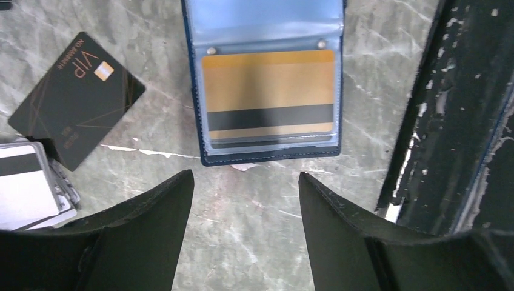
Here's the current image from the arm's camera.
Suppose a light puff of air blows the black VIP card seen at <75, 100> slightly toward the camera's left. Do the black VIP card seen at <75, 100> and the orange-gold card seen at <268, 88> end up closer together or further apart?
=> further apart
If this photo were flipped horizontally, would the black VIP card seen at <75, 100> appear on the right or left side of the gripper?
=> right
